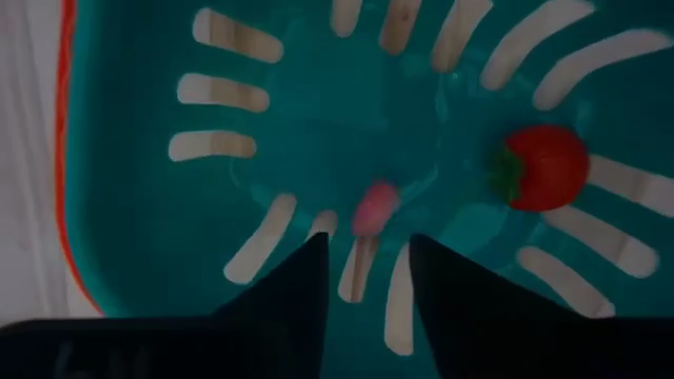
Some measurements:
<question>Should you shift left or right to be lined up with the red strawberry at <542, 166>?</question>
<answer>right</answer>
<question>Along the direction of approach, how far does the red strawberry at <542, 166> lie ahead of the tips? No need to be exact. Say it as you would aloud.</question>
<answer>fifty-eight millimetres</answer>
<question>What is the up/down distance the TCP must travel in the tool frame to align with the red strawberry at <542, 166>? No need to be exact. Say it as you would aloud.</question>
<answer>twelve millimetres up</answer>
